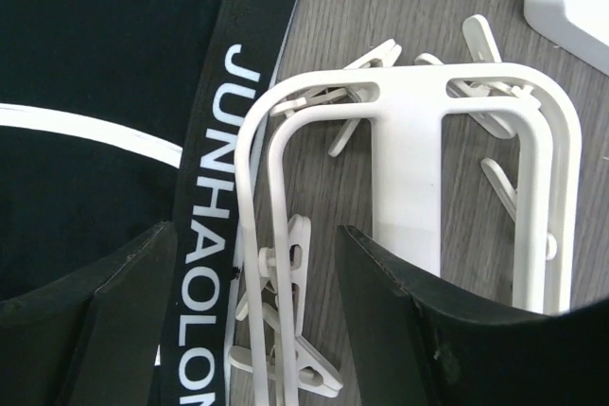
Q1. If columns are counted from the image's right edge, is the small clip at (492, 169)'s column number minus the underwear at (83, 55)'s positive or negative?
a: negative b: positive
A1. a: negative

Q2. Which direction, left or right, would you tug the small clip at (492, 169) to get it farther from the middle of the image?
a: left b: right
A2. b: right

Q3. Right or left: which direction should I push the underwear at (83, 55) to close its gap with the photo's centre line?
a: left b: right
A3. b: right

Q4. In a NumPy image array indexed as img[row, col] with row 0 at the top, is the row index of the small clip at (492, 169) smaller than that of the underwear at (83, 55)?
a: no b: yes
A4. a: no

